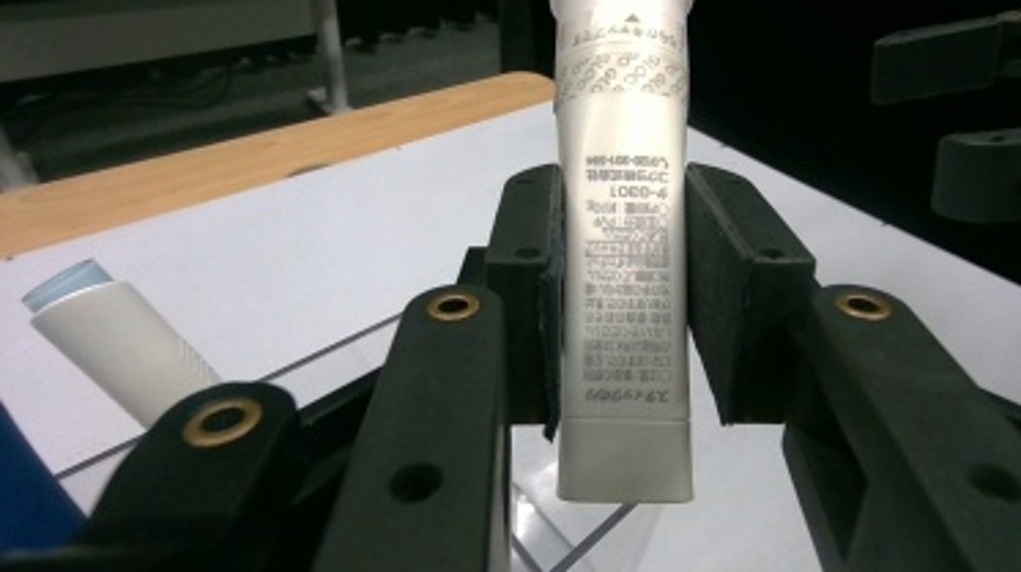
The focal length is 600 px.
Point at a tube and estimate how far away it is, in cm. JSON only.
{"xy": [622, 190], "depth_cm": 8.8}
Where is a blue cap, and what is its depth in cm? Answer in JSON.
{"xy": [69, 283], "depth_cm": 8.6}
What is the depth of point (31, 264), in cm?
26.8
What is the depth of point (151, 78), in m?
1.82
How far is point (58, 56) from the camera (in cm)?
131.2
